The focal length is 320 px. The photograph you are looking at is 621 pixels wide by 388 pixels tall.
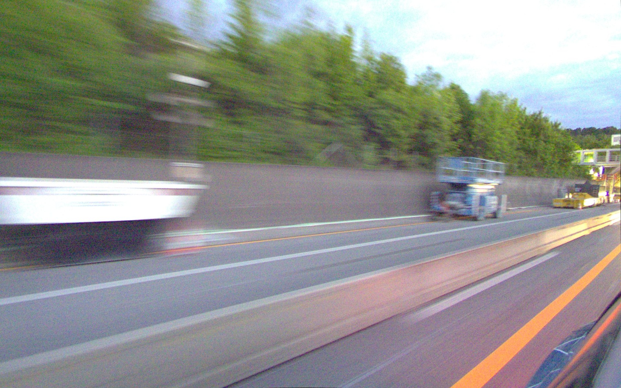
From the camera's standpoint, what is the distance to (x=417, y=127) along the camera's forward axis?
23.9 m

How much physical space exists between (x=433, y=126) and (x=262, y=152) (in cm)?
1583

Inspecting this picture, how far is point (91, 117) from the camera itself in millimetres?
10664

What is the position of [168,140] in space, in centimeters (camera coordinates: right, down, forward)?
(-530, -185, 1228)

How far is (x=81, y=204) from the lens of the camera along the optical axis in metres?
6.09

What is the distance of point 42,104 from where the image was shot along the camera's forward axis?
34.8 ft

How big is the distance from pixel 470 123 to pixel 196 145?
2988 cm

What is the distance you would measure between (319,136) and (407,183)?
17.5ft

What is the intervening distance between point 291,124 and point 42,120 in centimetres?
939

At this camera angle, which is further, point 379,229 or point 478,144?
point 478,144

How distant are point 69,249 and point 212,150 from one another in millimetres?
6628

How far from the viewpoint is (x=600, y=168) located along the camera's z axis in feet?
222

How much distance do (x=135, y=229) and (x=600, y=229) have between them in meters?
16.8

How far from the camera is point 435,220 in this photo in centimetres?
1591

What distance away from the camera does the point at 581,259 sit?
23.5 feet

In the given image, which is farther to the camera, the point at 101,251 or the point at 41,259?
the point at 101,251

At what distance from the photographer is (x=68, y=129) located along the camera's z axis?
9636mm

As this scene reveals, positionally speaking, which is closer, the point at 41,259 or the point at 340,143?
the point at 41,259

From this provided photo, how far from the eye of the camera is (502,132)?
112ft

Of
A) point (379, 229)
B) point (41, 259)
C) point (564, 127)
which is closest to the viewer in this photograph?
point (41, 259)

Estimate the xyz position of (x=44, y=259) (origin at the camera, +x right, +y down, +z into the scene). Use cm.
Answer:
(-472, 119, 578)

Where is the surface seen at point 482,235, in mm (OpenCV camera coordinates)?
(5827, 1458, 10653)

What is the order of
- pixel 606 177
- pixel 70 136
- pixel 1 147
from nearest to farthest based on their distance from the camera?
pixel 1 147
pixel 70 136
pixel 606 177
